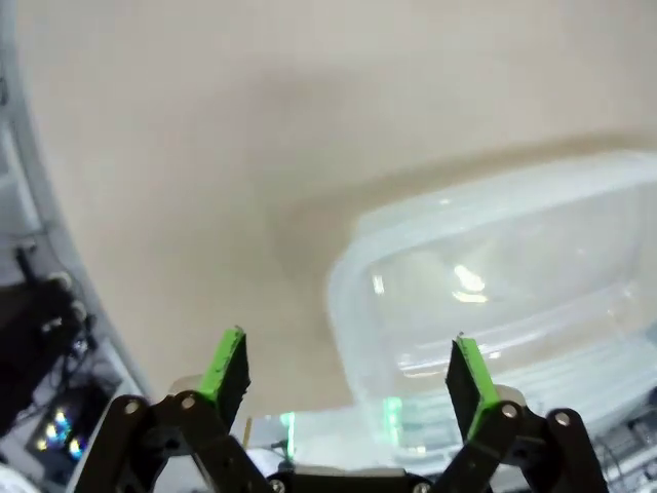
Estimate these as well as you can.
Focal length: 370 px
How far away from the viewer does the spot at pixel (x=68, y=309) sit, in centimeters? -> Approx. 128.9cm
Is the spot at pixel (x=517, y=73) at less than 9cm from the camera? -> No
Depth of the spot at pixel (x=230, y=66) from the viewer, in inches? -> Approx. 8.9in
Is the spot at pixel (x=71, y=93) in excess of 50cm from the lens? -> No
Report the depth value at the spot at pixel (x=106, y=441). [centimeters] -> Approx. 7.4cm
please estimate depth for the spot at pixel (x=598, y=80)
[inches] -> Approx. 8.7in
